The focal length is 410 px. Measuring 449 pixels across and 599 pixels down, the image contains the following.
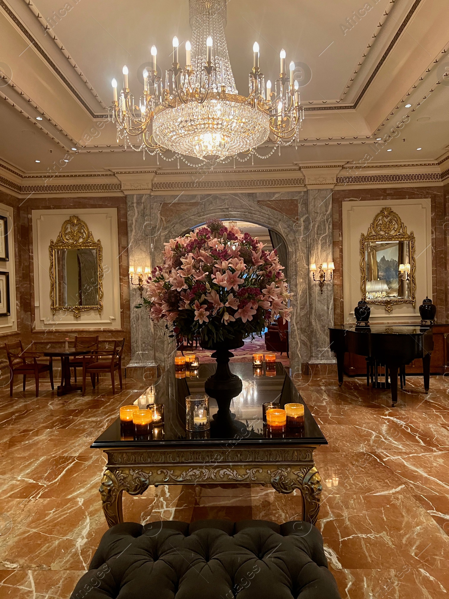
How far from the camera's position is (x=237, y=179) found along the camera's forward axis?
7.93 metres

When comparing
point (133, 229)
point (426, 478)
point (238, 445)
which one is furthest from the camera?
point (133, 229)

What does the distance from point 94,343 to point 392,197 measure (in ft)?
21.0

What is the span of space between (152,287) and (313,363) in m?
6.01

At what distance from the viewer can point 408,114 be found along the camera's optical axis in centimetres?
562

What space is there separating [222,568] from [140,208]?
719 centimetres

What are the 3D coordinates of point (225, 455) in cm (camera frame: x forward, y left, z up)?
(198, 0, -75)

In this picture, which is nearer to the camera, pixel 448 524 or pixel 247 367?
pixel 448 524

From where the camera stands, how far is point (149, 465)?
200cm

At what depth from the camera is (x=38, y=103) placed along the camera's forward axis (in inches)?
202

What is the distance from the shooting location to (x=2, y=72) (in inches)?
168

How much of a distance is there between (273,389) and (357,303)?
541cm

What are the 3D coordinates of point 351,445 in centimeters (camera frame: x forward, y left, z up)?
(414, -128, -148)

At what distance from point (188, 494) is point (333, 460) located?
4.62 feet

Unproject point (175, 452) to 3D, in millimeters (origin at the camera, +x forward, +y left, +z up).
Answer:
(1992, 238, -744)

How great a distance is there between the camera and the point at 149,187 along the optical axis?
7844 mm

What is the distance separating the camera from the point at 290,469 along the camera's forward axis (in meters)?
1.99

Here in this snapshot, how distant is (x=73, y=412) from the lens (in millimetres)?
5582

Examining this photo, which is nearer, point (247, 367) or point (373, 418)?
point (247, 367)

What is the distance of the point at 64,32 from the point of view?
13.9ft

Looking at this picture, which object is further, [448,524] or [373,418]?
[373,418]

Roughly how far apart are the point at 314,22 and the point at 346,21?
326 mm

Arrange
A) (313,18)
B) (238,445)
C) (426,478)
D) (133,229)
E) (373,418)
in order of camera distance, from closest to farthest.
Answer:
(238,445) → (426,478) → (313,18) → (373,418) → (133,229)
